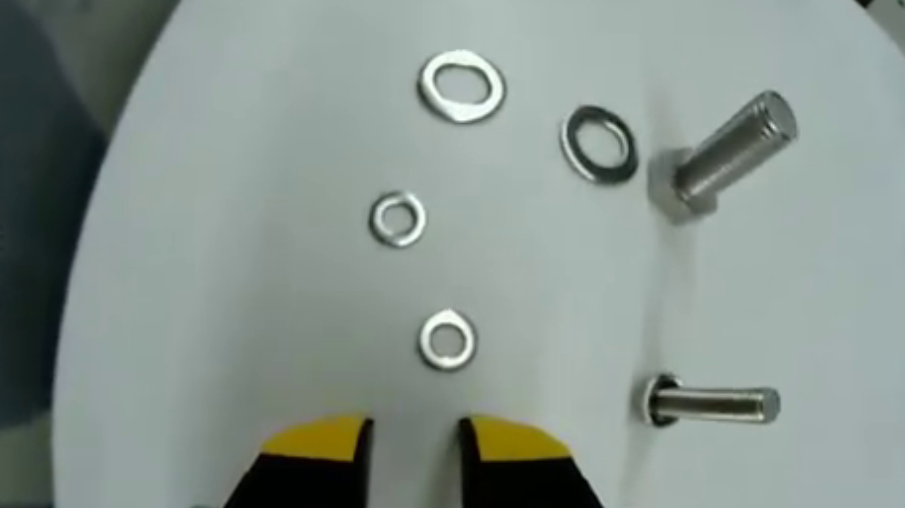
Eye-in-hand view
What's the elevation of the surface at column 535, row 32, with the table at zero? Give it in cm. 0.0 cm
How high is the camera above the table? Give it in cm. 13.5 cm
